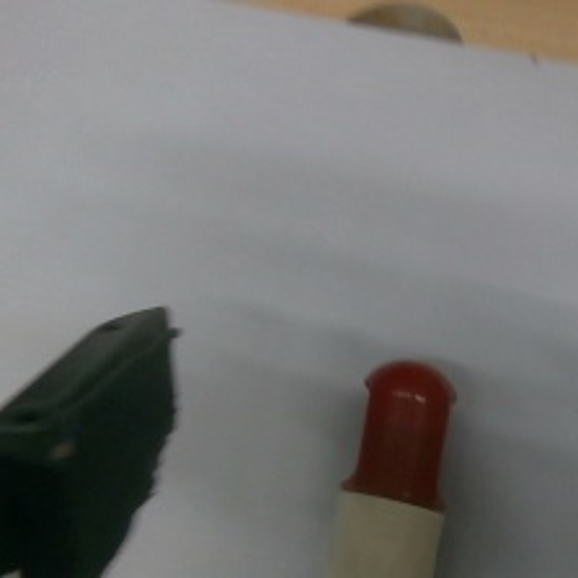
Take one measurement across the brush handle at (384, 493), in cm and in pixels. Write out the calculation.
Real size ≈ 2.1 cm
Opposite edges: (345, 486), (441, 504)
Size in the image = √((441 − 345)² + (504 − 486)²) = 98 px
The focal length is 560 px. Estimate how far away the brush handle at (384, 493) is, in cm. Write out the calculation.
Depth = focal length × real size / size in the image = 560 × 2.1 / 98 = 12.0 cm
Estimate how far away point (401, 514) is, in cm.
11.3
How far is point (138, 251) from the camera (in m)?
0.16
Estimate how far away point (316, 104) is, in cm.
18.1
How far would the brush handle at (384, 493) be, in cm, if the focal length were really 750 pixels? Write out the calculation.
Depth = focal length × real size / size in the image = 750 × 2.1 / 98 = 16.1 cm
